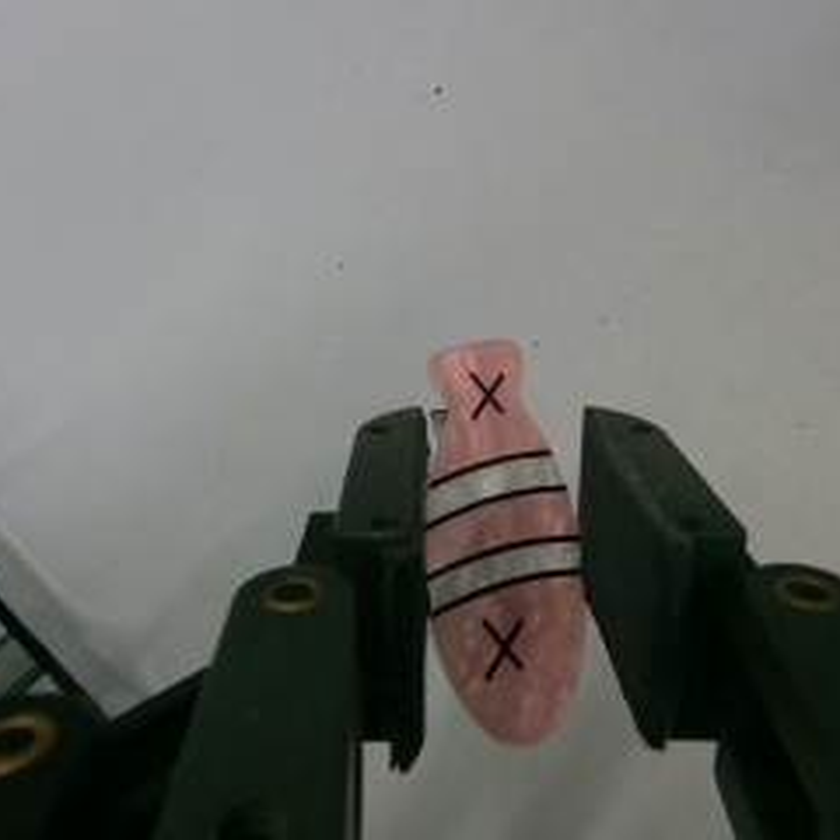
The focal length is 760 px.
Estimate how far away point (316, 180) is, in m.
0.22
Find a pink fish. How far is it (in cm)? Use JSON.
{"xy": [498, 516], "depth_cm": 9.0}
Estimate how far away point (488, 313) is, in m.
0.19
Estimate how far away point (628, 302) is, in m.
0.19
